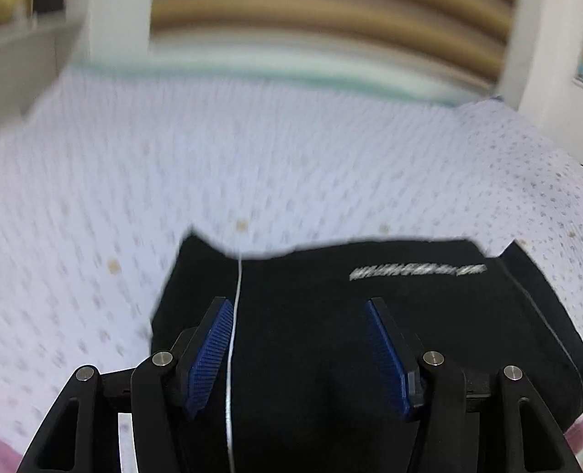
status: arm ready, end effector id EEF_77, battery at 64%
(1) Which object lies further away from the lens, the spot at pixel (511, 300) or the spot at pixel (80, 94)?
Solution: spot at pixel (80, 94)
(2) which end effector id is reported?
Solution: the end effector id is EEF_77.
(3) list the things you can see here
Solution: black striped fabric, light patterned sheet, gripper fingers with screws
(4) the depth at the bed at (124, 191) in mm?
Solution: 430
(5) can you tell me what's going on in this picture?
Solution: a black piece of fabric with white stripes is lying on a light patterned sheet, with the dark gripper fingers in front of it.
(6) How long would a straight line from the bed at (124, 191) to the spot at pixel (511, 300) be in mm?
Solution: 597
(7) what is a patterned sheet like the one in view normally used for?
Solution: it's normally used to cover a bed.
